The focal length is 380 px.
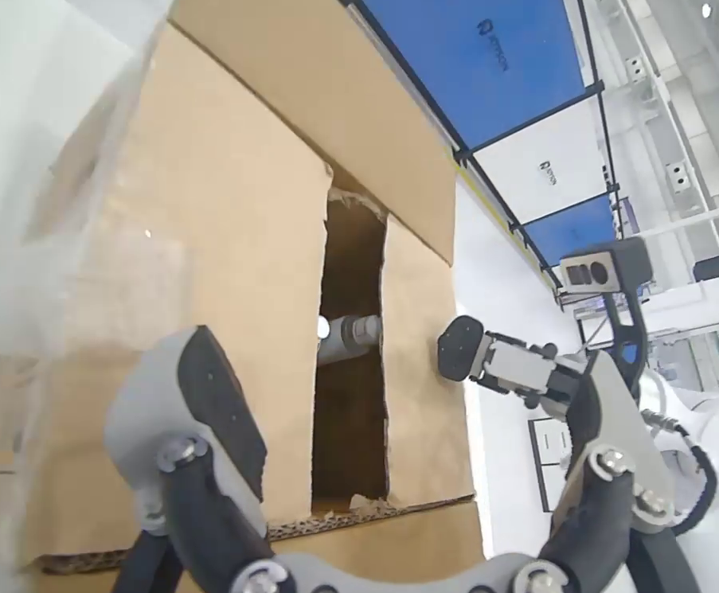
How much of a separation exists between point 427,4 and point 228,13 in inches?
91.06

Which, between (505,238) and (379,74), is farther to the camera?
(505,238)

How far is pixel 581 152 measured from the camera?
9.398ft

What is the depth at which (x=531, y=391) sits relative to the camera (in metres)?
0.265

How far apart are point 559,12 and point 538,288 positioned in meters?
2.802

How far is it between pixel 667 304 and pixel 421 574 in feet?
18.363

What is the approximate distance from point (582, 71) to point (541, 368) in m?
2.795

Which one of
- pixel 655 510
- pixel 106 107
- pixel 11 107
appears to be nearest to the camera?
pixel 655 510

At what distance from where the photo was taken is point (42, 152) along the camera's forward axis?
29.2 cm

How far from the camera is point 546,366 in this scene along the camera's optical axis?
0.259 metres

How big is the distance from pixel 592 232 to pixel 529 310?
3.642ft

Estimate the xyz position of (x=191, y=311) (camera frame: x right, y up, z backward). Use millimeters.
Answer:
(-71, -7, -168)

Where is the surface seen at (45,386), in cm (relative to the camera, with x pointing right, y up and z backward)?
(-9.9, -2.8, -12.4)

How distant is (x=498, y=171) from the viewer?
3085mm

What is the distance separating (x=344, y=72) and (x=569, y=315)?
5586mm

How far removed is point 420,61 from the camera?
91.52 inches

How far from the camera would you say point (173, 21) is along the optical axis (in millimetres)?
199

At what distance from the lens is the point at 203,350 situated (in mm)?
104

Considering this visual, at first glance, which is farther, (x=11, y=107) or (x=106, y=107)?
(x=11, y=107)

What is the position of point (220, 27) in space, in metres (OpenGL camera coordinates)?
(-0.075, 0.144, -0.221)

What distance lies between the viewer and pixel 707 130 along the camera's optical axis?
483.6 cm

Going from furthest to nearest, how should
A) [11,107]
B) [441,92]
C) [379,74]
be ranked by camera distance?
[441,92] → [379,74] → [11,107]
